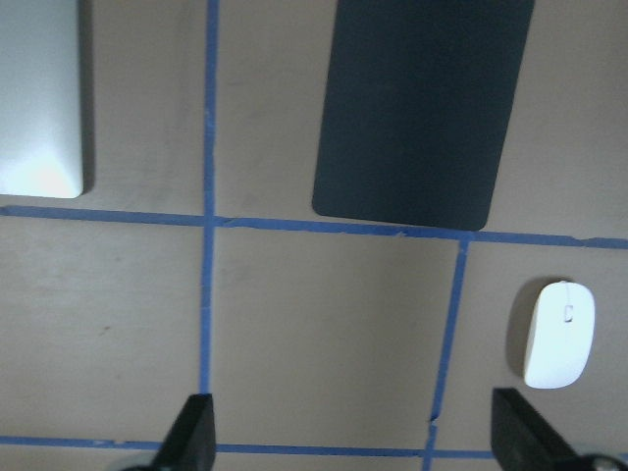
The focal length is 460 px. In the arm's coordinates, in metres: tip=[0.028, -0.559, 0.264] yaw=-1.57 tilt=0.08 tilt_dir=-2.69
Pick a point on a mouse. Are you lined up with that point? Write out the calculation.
Mouse: pixel (563, 318)
Going straight down, the gripper lands at: (319, 245)
Offset right in the picture ≈ 0.227 m
Offset up in the picture ≈ -0.073 m
Picture right, in the arm's axes = (cos(yaw), sin(yaw)) = (cos(-1.57), sin(-1.57)) = (0.001, -1.000)
Picture up, in the arm's axes = (-sin(yaw), cos(yaw)) = (1.000, 0.001)
Move = offset right × picture right + offset up × picture up = 0.227 × (0.001, -1.000) + (-0.073) × (1.000, 0.001) = (-0.073, -0.227) m
Goal = tip + move = (0.028, -0.559) + (-0.073, -0.227) = (-0.045, -0.786) m
Distance to move = √((-0.073)² + (-0.227)²) = 0.238 m
Lined up (within 0.02 m)? 0.238 ≥ 0.02, so no
